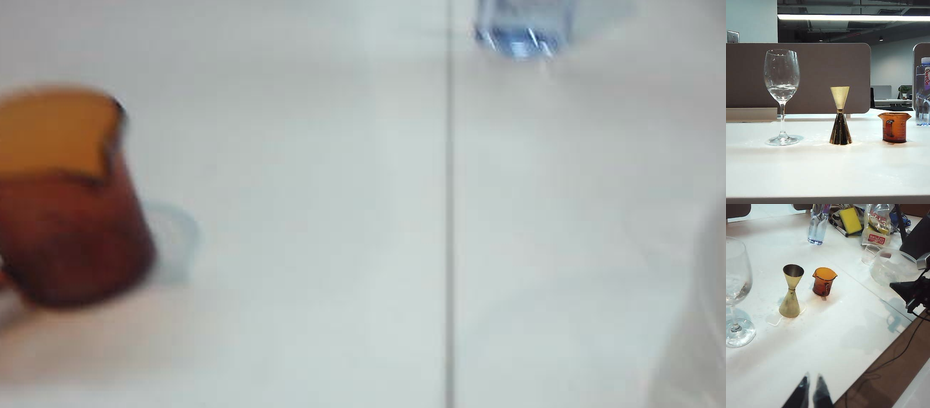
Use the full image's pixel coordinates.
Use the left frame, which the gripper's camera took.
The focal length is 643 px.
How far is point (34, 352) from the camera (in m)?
0.221
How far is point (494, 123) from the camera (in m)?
0.338
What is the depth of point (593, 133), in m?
0.334
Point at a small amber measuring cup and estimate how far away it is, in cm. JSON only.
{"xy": [44, 196], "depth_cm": 19.9}
